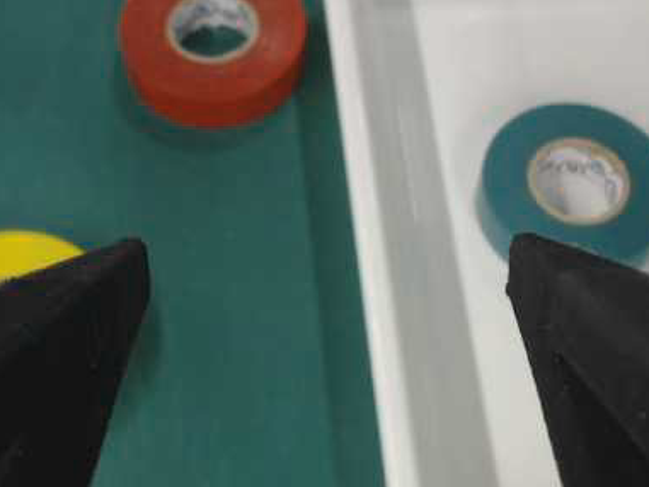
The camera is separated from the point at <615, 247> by 0.385 m.
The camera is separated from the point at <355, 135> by 0.373 m.
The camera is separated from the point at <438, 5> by 0.464 m.
